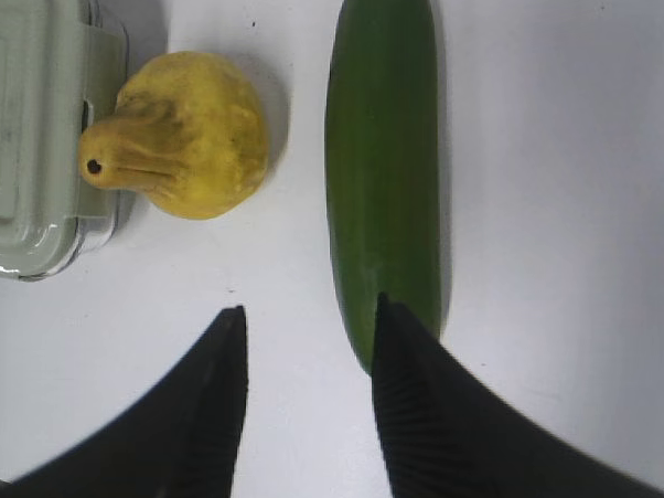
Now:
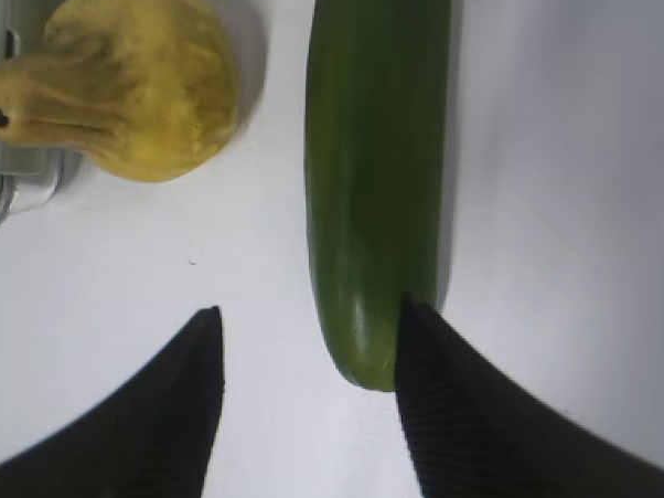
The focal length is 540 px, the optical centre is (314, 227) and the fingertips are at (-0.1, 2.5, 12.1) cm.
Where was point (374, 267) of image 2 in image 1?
[389, 275]
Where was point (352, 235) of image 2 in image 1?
[370, 250]
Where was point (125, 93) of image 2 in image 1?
[185, 145]
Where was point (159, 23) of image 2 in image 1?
[209, 91]
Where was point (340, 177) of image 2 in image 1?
[358, 202]
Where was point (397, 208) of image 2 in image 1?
[405, 225]
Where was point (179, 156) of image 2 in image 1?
[224, 195]
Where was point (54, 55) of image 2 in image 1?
[131, 118]
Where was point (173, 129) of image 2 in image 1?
[221, 173]
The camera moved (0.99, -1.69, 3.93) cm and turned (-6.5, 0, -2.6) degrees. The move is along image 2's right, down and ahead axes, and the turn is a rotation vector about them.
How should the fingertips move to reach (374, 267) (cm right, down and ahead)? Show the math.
In image 1: (389, 275)
Lens distortion: small
With the camera's turn undone = (389, 275) rotated by (6.5, 0, 2.6) degrees = (388, 217)
Shift in y = 217 − 267 = -50 px
Pixels from centre = 217 − 227 = -10 px
Depth = (focal length × move down − pixels from centre × move ahead) / shift = (540 × (-1.69) − (-10) × 3.93) / (-50) = (-912.6 − (-39.3)) / (-50) = -873.3 / (-50) = 17.5 cm
Right of the camera = (x − centre x) × depth / focal length = (374 − 314) × 17.5 / 540 = 1.9 cm
Down from the camera = (y − centre y) × depth / focal length = (267 − 227) × 17.5 / 540 = 1.3 cm
From the fingertips = (right, down, depth) − fingertips = (1.9, 1.3, 17.5) − (-0.1, 2.5, 12.1) = (2.0, -1.2, 5.4) cm
Between the fingers? no
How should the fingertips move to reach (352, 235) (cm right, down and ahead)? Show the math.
In image 1: (370, 250)
Lens distortion: small
With the camera's turn undone = (370, 250) rotated by (6.5, 0, 2.6) degrees = (370, 191)
Shift in y = 191 − 235 = -44 px
Pixels from centre = 191 − 227 = -36 px
Depth = (focal length × move down − pixels from centre × move ahead) / shift = (540 × (-1.69) − (-36) × 3.93) / (-44) = (-912.6 − (-141.48)) / (-44) = -771.12 / (-44) = 17.5 cm
Right of the camera = (x − centre x) × depth / focal length = (352 − 314) × 17.5 / 540 = 1.2 cm
Down from the camera = (y − centre y) × depth / focal length = (235 − 227) × 17.5 / 540 = 0.3 cm
From the fingertips = (right, down, depth) − fingertips = (1.2, 0.3, 17.5) − (-0.1, 2.5, 12.1) = (1.3, -2.2, 5.4) cm
Between the fingers? no
